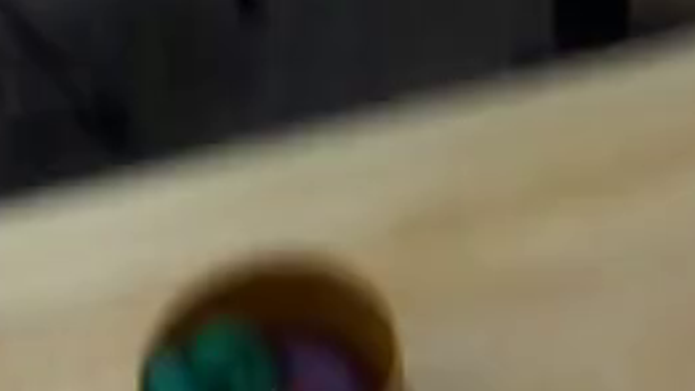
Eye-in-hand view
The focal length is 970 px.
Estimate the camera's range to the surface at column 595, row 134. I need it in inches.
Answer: 28.3 inches
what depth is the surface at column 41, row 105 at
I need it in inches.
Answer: 89.5 inches
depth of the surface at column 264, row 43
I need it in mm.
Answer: 2323 millimeters
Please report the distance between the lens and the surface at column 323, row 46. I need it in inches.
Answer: 90.2 inches
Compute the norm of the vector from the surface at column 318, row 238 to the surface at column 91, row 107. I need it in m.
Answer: 1.549 meters
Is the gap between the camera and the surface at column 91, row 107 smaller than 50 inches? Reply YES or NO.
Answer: NO
